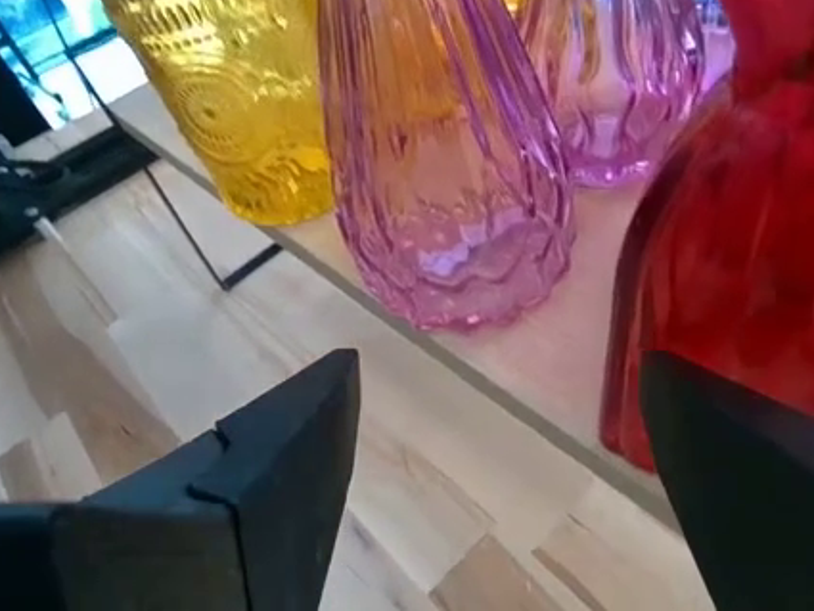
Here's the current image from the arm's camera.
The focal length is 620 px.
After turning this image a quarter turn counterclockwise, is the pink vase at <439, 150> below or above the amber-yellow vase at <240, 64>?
above
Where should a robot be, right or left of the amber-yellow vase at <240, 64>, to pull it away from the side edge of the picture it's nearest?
right
